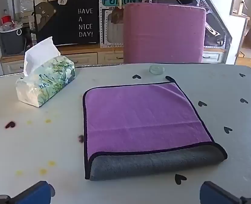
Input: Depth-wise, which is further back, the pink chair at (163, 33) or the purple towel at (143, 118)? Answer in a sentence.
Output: Checking the pink chair at (163, 33) against the purple towel at (143, 118), the farther from the camera turns out to be the pink chair.
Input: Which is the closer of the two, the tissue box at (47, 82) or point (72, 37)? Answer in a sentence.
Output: When the tissue box at (47, 82) and point (72, 37) are compared by distance to the camera, the closer is the tissue box at (47, 82).
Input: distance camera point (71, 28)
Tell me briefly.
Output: Point (71, 28) has a depth from the camera of 2.05 meters.
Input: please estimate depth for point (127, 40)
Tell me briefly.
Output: The z-distance from the camera to point (127, 40) is 1.91 meters.
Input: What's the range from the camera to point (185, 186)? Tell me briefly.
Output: Point (185, 186) sits 0.40 meters from the camera.
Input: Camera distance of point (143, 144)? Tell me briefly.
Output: The depth at point (143, 144) is 0.48 meters.
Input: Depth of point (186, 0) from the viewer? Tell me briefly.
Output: Point (186, 0) is at a depth of 1.91 meters.
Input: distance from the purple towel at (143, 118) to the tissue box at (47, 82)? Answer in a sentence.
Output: The straight-line distance between the purple towel at (143, 118) and the tissue box at (47, 82) is 0.27 meters.
